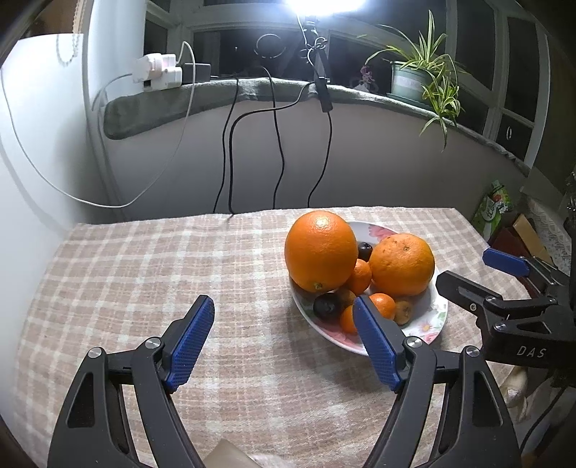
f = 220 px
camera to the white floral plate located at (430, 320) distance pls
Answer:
0.176m
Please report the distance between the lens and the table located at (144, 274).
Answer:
0.228m
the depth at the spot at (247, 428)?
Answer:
0.122m
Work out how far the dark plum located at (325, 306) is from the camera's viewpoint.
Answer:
0.173m
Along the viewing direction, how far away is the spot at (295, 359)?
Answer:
0.175m
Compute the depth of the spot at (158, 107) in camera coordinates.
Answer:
0.311m
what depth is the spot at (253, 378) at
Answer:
0.158m
